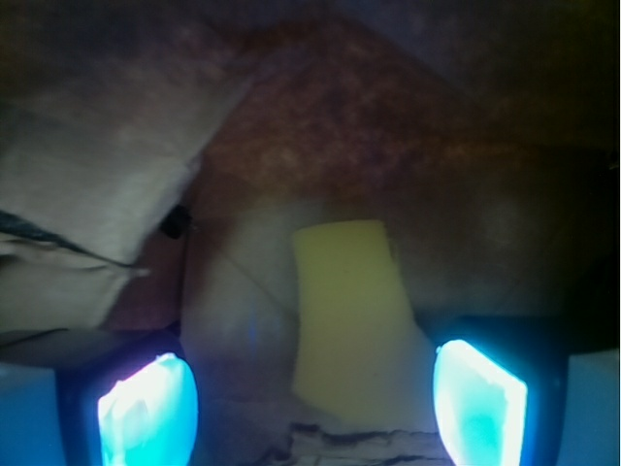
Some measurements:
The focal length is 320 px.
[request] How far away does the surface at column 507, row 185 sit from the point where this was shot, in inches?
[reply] I'd estimate 3.4in.
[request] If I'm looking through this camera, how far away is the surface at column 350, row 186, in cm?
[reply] Maybe 9.9cm.
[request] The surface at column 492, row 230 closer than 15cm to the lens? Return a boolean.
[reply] true
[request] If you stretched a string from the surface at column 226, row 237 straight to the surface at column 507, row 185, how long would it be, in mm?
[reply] About 86mm.
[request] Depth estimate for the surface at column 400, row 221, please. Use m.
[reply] Its depth is about 0.094m.
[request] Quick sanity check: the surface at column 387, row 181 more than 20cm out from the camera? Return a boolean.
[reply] false
